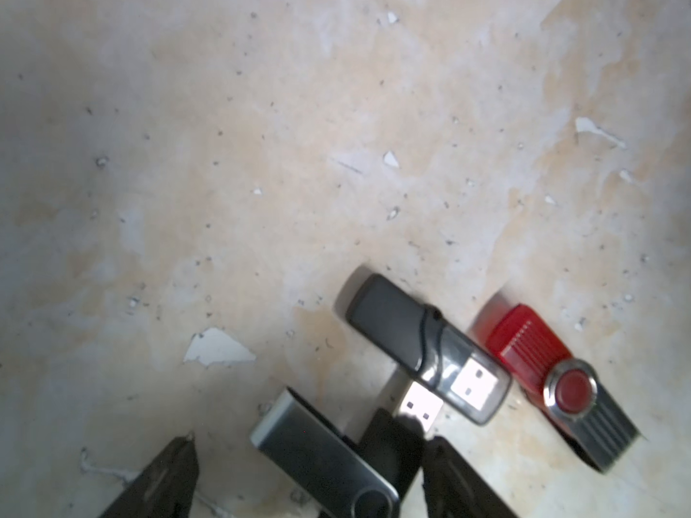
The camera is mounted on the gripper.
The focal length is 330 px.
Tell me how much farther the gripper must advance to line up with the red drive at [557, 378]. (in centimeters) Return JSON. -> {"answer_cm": 0.9}
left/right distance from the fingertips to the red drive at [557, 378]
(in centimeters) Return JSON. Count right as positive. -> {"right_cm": 7.1}
